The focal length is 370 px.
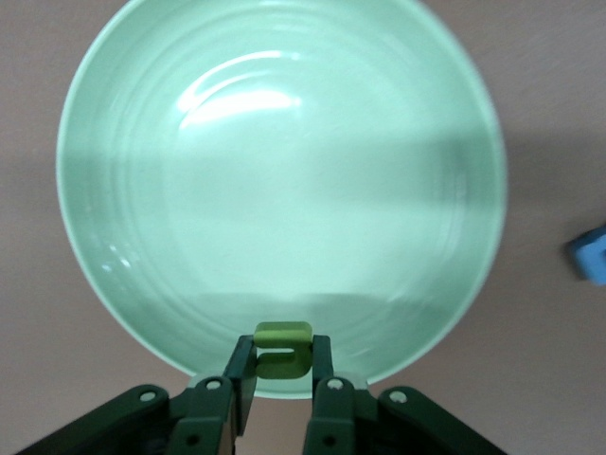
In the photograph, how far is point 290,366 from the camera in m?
0.153

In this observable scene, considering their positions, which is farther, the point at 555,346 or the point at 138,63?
the point at 555,346

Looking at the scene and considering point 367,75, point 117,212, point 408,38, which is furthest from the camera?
point 117,212

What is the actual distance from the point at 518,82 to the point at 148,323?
21.7cm

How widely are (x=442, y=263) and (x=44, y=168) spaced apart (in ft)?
0.706

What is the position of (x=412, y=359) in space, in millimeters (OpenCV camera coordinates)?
(50, 61, 173)

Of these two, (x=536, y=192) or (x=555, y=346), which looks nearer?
(x=536, y=192)

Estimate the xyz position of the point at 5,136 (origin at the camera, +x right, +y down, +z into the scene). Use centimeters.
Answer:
(-16.2, -5.1, 19.6)

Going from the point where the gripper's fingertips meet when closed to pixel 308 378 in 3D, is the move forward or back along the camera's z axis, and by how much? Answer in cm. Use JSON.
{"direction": "forward", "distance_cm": 2.8}

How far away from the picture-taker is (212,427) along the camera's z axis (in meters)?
0.090

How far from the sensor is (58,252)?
0.214m

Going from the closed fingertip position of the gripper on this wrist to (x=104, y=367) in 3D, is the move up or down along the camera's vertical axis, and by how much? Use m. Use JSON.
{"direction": "down", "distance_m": 0.025}

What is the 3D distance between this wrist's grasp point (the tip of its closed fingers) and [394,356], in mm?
56

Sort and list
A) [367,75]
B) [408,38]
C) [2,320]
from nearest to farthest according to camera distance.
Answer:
[408,38]
[367,75]
[2,320]

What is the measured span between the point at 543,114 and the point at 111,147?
0.674 ft

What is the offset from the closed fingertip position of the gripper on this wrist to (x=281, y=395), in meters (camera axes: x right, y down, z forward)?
(-0.002, 0.023, 0.025)

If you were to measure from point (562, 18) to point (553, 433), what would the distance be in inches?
8.68

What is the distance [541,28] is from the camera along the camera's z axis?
0.514ft

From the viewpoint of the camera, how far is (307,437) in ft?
0.283

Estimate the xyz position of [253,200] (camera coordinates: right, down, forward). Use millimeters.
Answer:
(-27, -16, 187)

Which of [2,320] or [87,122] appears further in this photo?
[2,320]

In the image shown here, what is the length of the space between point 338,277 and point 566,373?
13.9 centimetres

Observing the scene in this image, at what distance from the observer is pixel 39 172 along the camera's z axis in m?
0.200

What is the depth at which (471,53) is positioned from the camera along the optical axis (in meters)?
0.162

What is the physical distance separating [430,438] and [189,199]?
5.95 inches

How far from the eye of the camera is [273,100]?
17.2 centimetres

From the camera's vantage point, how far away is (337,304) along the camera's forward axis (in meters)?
0.198
